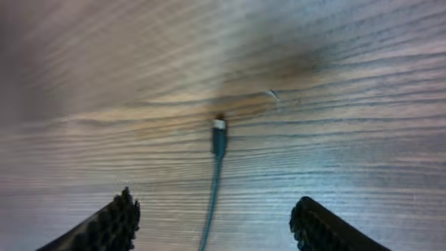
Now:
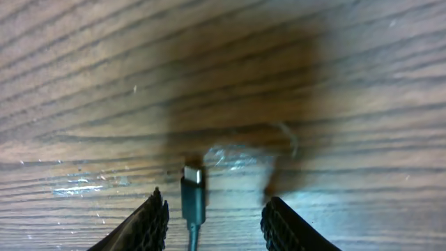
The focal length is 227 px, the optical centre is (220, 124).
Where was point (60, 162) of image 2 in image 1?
[137, 120]
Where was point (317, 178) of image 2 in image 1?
[294, 127]
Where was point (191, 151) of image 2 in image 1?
[219, 111]
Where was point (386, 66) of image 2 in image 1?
[328, 57]
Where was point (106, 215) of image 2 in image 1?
[160, 156]
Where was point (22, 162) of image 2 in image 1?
[114, 121]
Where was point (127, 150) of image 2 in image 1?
[179, 111]
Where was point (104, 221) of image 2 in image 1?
[158, 161]
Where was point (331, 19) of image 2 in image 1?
[296, 31]
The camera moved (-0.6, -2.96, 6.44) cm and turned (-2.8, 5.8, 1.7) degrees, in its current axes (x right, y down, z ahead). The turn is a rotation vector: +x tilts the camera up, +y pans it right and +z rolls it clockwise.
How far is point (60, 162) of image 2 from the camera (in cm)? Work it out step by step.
Match in image 1: (137, 120)
Lens distortion: small
Without the rotation = (137, 120) rotated by (2.8, -5.8, -1.7) degrees = (109, 111)
Shift in y = 111 - 162 = -51 px
Pixels from centre = 111 - 124 = -13 px
Depth = (focal length * move down - pixels from centre * move ahead) / shift = (227 * (-2.96) - (-13) * 6.44) / (-51) = (-671.92 - (-83.72)) / (-51) = -588.2 / (-51) = 11.5 cm
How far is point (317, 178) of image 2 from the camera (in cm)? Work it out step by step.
Match in image 1: (294, 127)
Lens distortion: small
Without the rotation = (294, 127) rotated by (2.8, -5.8, -1.7) degrees = (269, 114)
Shift in y = 114 - 178 = -64 px
Pixels from centre = 114 - 124 = -10 px
Depth = (focal length * move down - pixels from centre * move ahead) / shift = (227 * (-2.96) - (-10) * 6.44) / (-64) = (-671.92 - (-64.4)) / (-64) = -607.52 / (-64) = 9.5 cm
